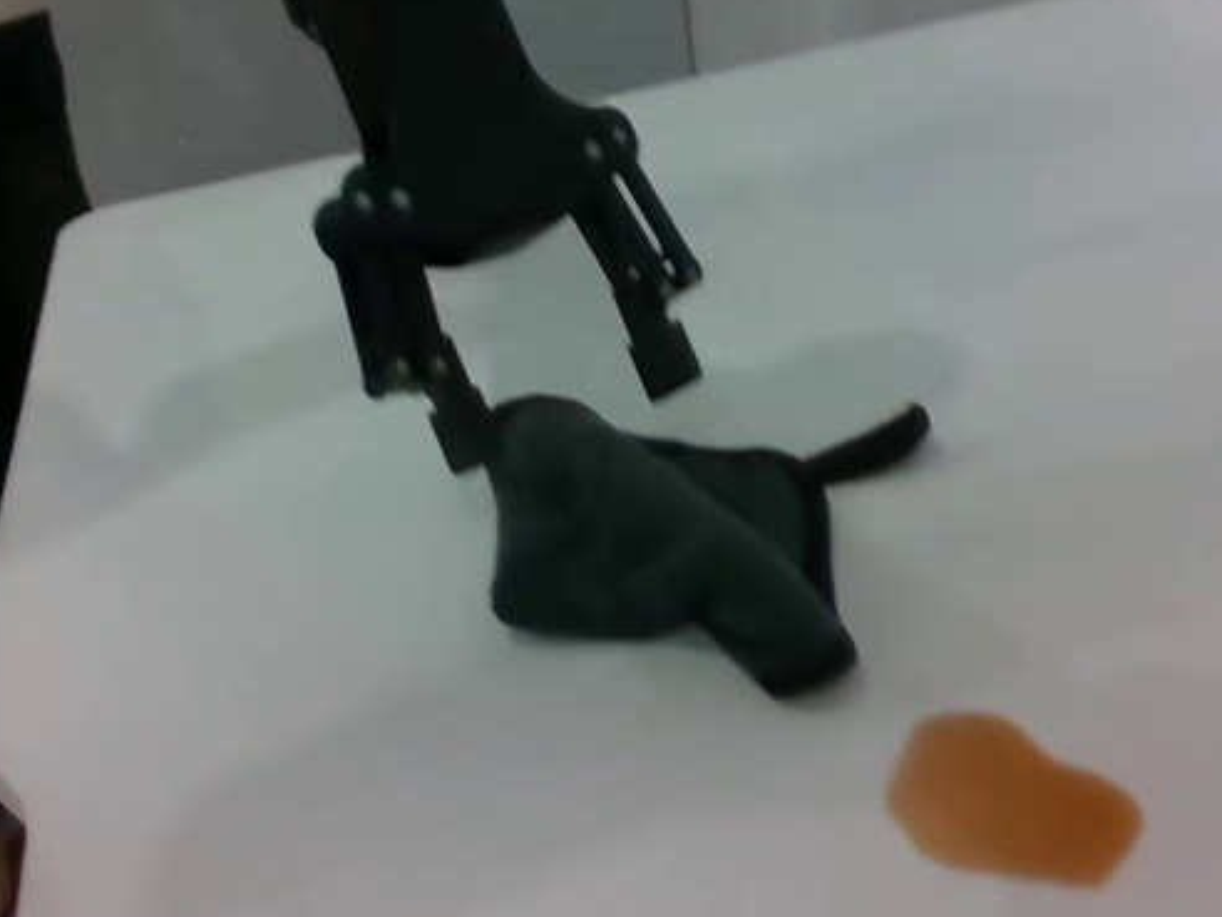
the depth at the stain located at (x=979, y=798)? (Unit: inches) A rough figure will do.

13 inches or so.

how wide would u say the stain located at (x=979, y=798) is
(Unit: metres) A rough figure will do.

0.05 metres, roughly.

